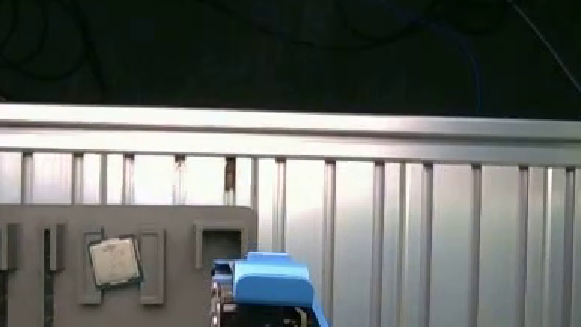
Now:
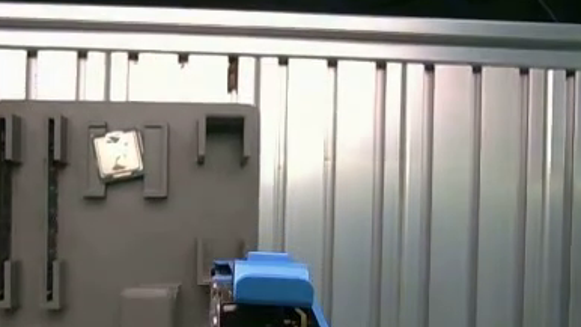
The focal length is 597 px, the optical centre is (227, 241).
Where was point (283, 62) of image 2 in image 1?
[281, 162]
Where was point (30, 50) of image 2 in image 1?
[26, 152]
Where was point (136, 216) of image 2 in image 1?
[133, 323]
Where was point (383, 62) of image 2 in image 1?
[381, 161]
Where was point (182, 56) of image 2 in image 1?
[179, 157]
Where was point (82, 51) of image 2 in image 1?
[77, 153]
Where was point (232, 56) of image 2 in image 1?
[229, 157]
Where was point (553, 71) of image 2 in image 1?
[552, 169]
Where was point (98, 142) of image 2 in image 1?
[94, 249]
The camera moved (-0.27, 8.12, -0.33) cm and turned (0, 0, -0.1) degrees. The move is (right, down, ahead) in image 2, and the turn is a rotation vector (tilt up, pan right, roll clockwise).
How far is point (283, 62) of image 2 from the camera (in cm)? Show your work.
Same point in image 1: (281, 162)
Lens distortion: small
Corrected for the turn = (281, 162) rotated by (0, 0, 0.1) degrees = (281, 162)
Shift in y = 162 - 62 = 100 px
Pixels from centre = 162 - 241 = -79 px
Depth = (focal length · move down - pixels from centre · move ahead) / shift = (597 · 8.12 - (-79) · (-0.33)) / 100 = (4847.64 - 26.07) / 100 = 4821.57 / 100 = 48.2 cm
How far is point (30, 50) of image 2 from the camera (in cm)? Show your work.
Same point in image 1: (26, 152)
Lens distortion: small
Corrected for the turn = (26, 152) rotated by (0, 0, 0.1) degrees = (26, 152)
Shift in y = 152 - 50 = 102 px
Pixels from centre = 152 - 241 = -89 px
Depth = (focal length · move down - pixels from centre · move ahead) / shift = (597 · 8.12 - (-89) · (-0.33)) / 102 = (4847.64 - 29.37) / 102 = 4818.27 / 102 = 47.2 cm
